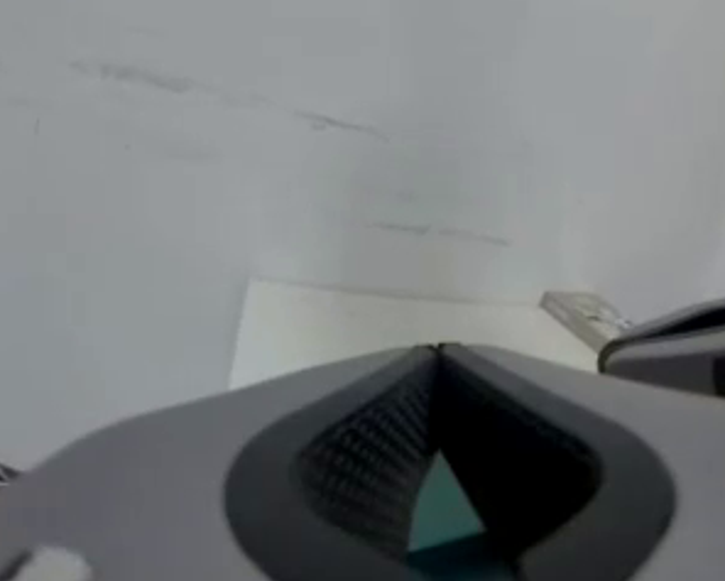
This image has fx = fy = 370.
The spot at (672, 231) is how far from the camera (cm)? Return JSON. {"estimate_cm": 82}
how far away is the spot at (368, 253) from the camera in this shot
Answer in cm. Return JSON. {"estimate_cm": 66}
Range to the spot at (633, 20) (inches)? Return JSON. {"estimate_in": 21}
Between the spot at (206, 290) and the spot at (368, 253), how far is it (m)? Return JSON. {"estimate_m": 0.29}
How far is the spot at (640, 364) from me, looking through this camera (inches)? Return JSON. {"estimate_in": 5}
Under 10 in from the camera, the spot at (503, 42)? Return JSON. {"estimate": false}
